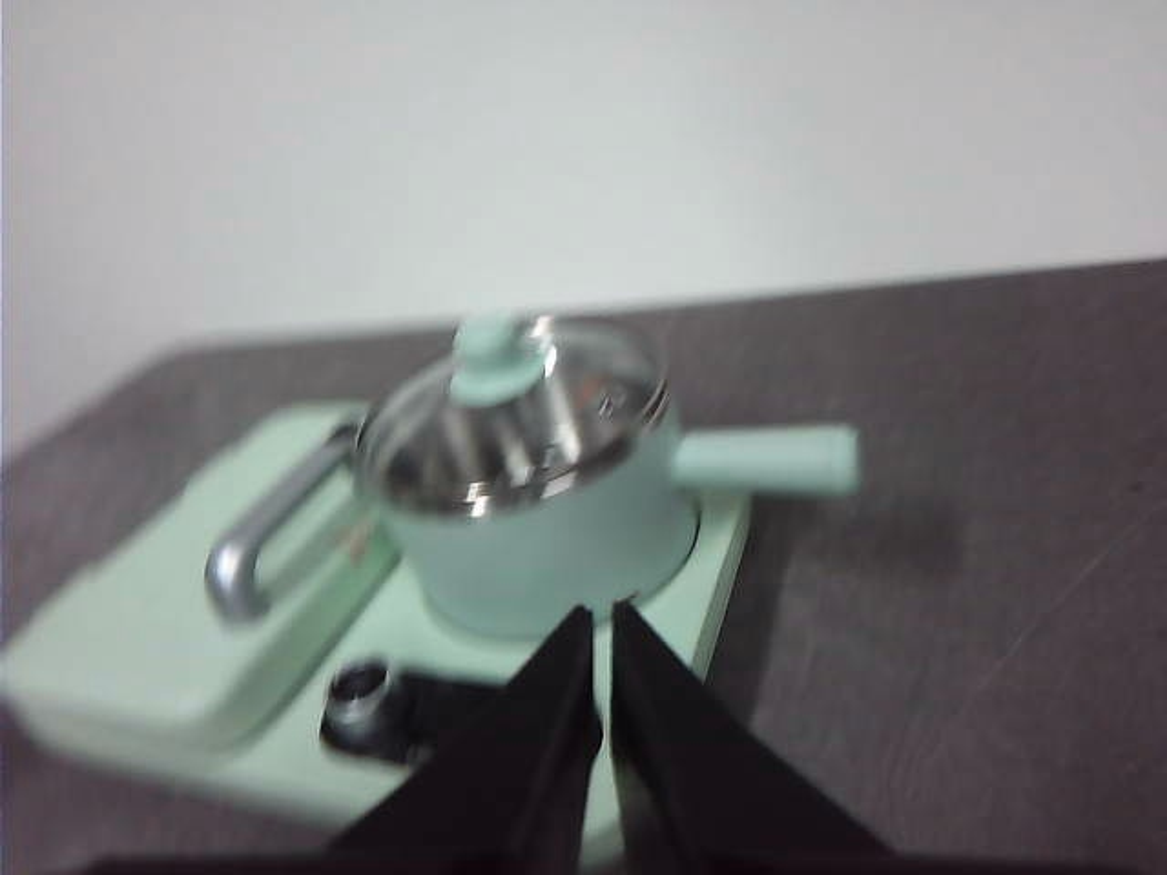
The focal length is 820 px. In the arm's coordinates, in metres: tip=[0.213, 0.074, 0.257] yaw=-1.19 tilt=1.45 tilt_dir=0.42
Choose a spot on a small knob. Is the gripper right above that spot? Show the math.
Small knob: pixel (487, 358)
Spot straight below the gripper: below the picture
Error right in the picture ≈ -0.066 m
Error up in the picture ≈ 0.252 m
Picture right, in the arm's axes = (cos(yaw), sin(yaw)) = (cos(-1.19), sin(-1.19)) = (0.372, -0.928)
Picture up, in the arm's axes = (-sin(yaw), cos(yaw)) = (0.928, 0.372)
Move = error right × picture right + error up × picture up = -0.066 × (0.372, -0.928) + 0.252 × (0.928, 0.372) = (0.209, 0.155) m
New position = tip + move = (0.213, 0.074) + (0.209, 0.155) = (0.422, 0.229) m
Distance to move = √(0.209² + 0.155²) = 0.260 m
Lined up (within 0.02 m)? 0.260 ≥ 0.02, so no
